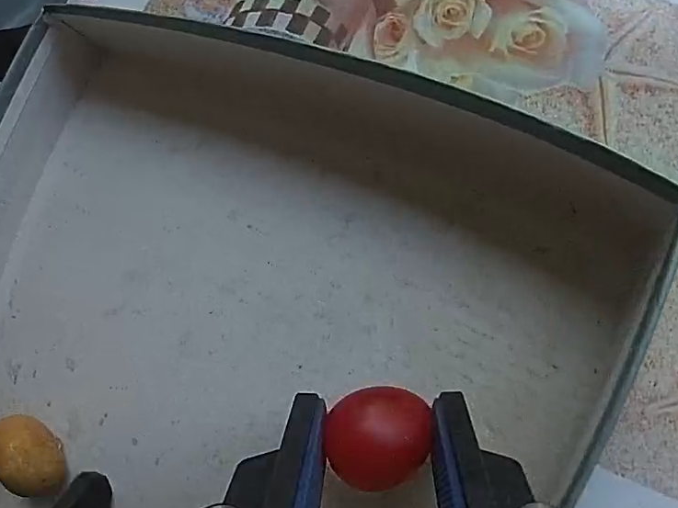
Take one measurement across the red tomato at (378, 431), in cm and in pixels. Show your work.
True size ≈ 2.1 cm
Endpoints: (378, 387), (378, 491)
Size in the image = 491 − 387 = 104 px
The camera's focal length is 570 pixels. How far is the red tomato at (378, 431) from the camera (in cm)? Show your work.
Depth = focal length × true size ÷ size in the image = 570 × 2.1 ÷ 104 = 11.5 cm
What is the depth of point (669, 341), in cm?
12.4
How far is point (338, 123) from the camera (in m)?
0.154
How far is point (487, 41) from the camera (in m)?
0.149
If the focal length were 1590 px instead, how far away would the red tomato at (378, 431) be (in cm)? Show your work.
Depth = focal length × true size ÷ size in the image = 1590 × 2.1 ÷ 104 = 32.1 cm
